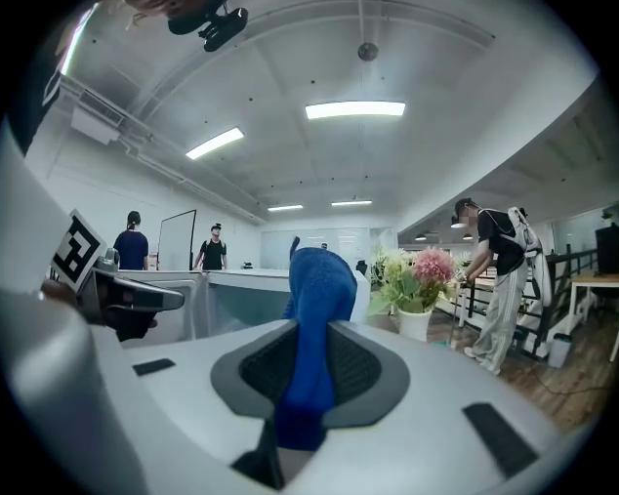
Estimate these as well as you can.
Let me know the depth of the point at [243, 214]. 5.05 m
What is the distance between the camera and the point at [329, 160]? 3.66 m
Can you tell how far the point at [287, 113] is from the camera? 2.29 m
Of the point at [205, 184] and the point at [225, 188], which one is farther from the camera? the point at [225, 188]
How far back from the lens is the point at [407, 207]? 4.05 m
